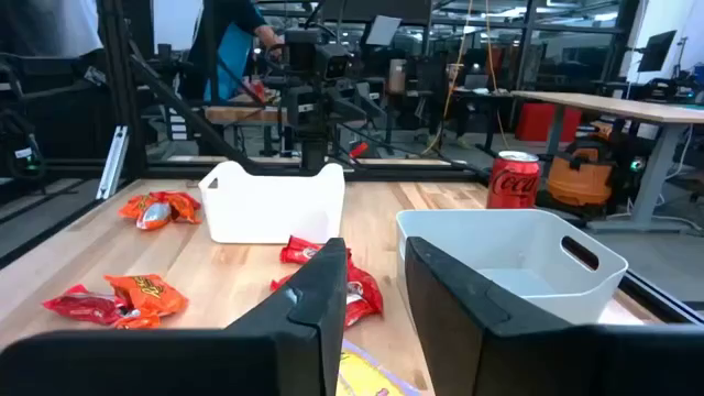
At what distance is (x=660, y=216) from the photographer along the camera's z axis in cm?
262.8

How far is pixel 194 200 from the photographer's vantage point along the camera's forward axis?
23.05 inches

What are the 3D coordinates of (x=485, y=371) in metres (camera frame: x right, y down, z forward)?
(0.023, 0.030, 0.061)

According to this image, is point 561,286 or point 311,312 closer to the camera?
point 311,312

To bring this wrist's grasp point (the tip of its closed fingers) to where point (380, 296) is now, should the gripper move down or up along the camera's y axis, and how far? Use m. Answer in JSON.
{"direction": "down", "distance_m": 0.086}

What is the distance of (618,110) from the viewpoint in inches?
90.55

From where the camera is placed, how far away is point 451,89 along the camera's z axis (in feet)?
12.45

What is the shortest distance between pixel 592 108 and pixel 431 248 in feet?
9.69

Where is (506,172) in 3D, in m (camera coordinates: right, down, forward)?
(0.218, -0.033, 0.501)

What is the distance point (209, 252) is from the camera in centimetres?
46.6

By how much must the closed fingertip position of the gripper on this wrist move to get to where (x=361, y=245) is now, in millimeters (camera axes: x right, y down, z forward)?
(4, 51, 390)

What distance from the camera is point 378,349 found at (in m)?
0.32

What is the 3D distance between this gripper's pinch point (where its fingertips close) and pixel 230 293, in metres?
0.32

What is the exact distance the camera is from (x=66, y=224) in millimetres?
519

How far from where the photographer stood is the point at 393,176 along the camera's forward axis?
0.78 meters

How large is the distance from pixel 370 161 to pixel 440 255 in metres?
0.76

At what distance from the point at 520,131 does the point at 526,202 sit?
15.305 feet

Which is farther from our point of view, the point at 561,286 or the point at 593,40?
the point at 593,40

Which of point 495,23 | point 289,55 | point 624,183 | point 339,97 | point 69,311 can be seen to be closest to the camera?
point 69,311

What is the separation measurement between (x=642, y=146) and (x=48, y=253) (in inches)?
132.83

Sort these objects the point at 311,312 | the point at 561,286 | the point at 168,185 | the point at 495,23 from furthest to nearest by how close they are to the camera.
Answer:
the point at 495,23 > the point at 168,185 > the point at 561,286 > the point at 311,312

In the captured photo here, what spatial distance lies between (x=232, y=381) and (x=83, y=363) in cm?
1.4

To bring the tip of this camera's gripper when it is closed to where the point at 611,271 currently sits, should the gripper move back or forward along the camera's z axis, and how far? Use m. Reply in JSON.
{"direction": "forward", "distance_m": 0.224}

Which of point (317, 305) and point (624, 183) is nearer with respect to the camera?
point (317, 305)

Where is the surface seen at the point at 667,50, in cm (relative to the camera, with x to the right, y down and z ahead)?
(282.9, -130.0, 317.8)

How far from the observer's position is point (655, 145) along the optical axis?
2397 millimetres

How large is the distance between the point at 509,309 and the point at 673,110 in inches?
126.26
